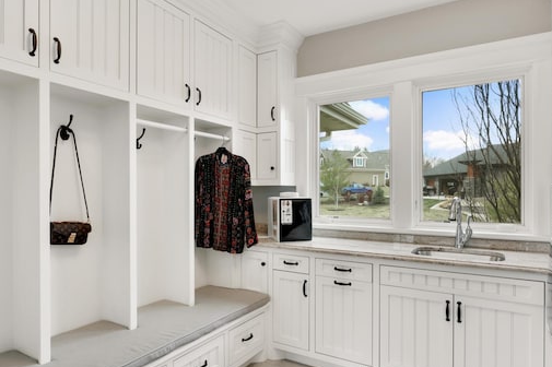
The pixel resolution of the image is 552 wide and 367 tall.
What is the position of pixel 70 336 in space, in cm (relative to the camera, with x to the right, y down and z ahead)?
(-116, 87, 201)

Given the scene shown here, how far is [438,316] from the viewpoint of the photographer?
222cm

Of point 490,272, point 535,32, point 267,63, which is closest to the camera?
point 490,272

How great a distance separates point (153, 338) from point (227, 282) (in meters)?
1.11

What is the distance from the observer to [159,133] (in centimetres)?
274

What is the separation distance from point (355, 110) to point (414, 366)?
2154mm

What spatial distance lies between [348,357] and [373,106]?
2108 mm

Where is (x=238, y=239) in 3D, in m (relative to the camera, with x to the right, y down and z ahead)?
(-0.30, 0.46, 2.87)

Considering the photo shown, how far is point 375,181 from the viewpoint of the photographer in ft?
10.6

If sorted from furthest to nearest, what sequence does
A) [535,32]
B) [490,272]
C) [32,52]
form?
[535,32], [490,272], [32,52]

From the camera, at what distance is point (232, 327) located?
2.46m

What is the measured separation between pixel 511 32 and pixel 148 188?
115 inches

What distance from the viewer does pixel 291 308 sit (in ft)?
9.03

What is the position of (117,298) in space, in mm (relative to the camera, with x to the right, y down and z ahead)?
(-986, 719, 2212)

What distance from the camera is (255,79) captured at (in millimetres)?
3324

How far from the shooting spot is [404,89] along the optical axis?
9.80ft

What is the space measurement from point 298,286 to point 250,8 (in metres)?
2.25

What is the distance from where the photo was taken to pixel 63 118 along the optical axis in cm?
216

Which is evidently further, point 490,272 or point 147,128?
point 147,128

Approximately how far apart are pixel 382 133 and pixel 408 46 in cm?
74

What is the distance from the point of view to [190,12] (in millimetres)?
2607

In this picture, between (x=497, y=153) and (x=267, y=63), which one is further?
(x=267, y=63)

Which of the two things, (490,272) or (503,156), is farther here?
(503,156)
